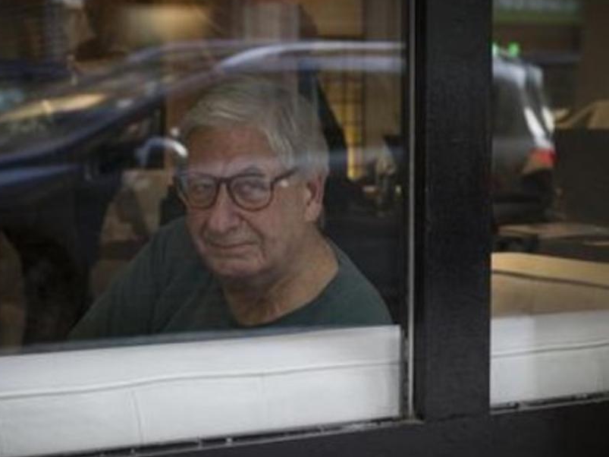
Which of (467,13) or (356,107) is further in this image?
(356,107)

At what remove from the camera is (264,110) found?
8.56ft

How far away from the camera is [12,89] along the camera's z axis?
5.90 metres

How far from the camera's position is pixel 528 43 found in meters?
5.30

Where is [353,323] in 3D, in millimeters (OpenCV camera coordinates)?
(82, 161, 2263)

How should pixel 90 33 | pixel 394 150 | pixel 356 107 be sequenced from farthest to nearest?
pixel 90 33, pixel 356 107, pixel 394 150

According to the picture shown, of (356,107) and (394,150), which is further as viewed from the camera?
(356,107)

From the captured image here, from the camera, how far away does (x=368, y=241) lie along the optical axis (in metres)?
2.31

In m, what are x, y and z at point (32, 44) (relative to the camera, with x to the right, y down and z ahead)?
(-1.18, -0.80, 5.76)

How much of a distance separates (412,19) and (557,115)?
2.51 metres

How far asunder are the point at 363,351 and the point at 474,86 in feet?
1.54

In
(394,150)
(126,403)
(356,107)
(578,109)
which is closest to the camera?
(126,403)

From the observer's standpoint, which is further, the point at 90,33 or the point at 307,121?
the point at 90,33

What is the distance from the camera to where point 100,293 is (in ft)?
9.80

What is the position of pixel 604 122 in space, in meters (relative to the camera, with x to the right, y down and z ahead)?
(0.84, -0.30, 3.76)

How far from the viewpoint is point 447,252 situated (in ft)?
7.16

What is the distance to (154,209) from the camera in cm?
342

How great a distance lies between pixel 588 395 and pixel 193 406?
754mm

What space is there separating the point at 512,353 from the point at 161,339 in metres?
0.61

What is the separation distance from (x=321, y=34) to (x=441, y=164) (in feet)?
8.75

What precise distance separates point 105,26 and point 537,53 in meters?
1.87

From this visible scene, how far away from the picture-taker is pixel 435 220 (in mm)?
2170

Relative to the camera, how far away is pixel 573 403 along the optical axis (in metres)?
2.36
